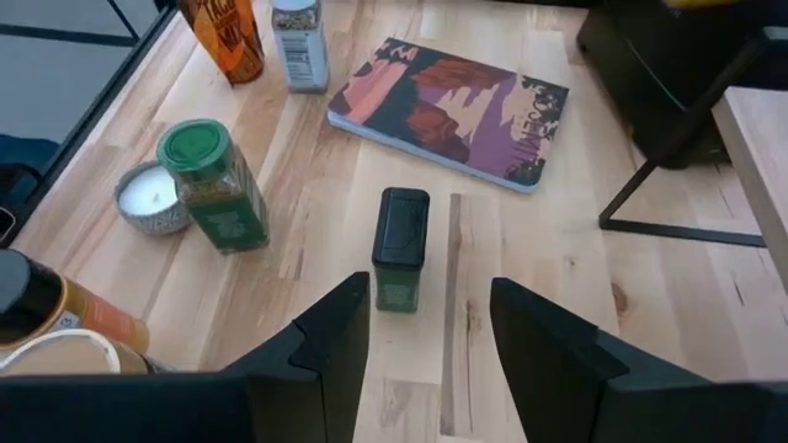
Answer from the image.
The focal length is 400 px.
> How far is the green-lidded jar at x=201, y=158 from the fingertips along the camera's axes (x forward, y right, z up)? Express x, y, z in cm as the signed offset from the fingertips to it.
(13.6, -13.2, 6.0)
